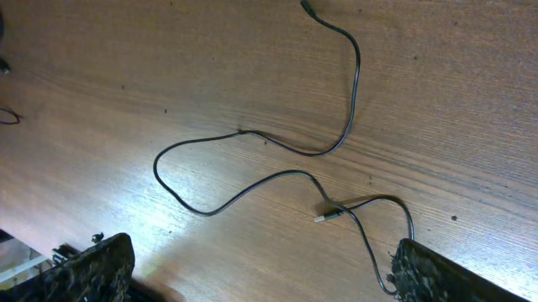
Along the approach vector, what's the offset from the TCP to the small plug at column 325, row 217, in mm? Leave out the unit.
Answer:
182
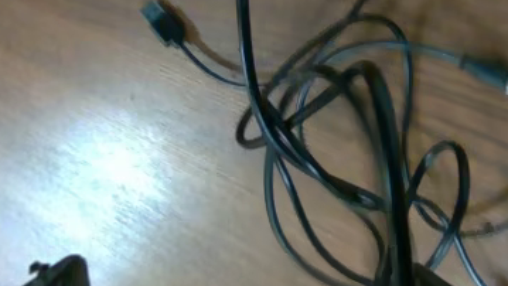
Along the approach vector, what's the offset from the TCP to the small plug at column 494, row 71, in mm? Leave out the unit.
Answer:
118
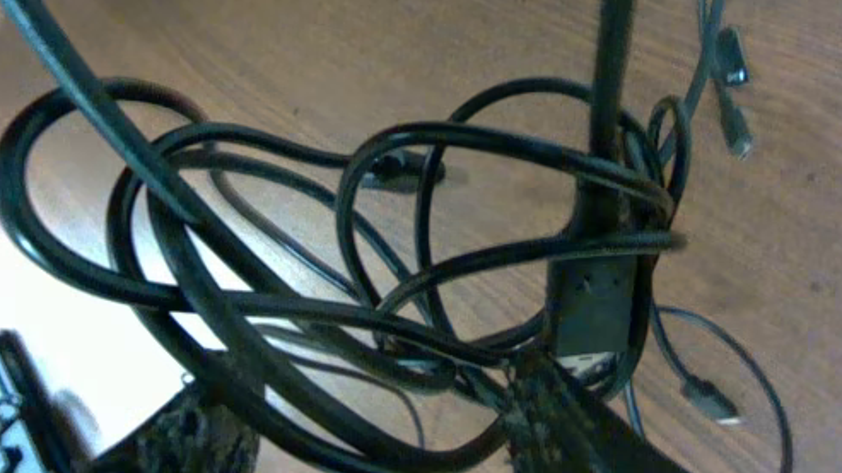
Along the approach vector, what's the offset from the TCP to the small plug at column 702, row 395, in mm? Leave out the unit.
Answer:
125
